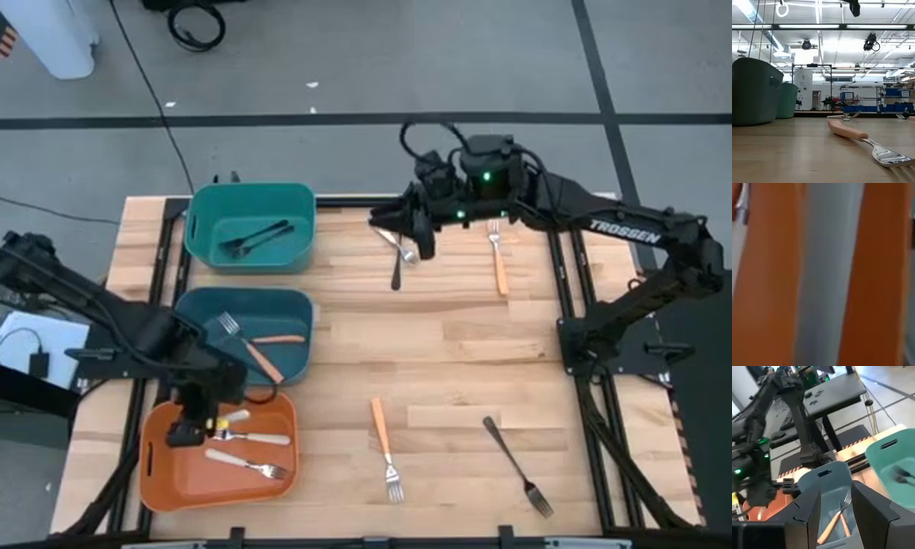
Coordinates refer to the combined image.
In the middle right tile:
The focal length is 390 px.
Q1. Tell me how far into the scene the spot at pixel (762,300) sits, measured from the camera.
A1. roughly 26.1 cm

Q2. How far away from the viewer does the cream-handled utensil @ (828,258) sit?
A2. roughly 7.2 cm

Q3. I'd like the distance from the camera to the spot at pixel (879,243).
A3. roughly 23.9 cm

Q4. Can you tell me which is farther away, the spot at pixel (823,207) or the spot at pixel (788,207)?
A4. the spot at pixel (788,207)

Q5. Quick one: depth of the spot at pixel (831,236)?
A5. roughly 7.0 cm

